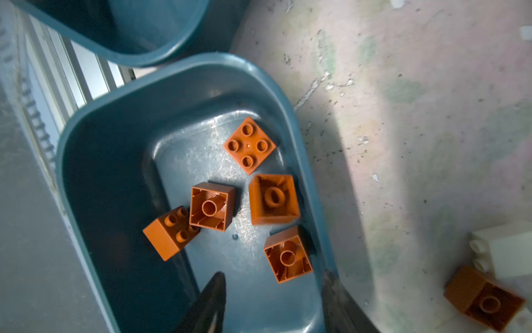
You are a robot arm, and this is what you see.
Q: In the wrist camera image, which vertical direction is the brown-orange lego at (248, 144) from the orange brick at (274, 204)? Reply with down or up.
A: up
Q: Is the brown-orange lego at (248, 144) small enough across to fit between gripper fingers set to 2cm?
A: No.
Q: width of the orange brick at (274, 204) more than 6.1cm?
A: No.
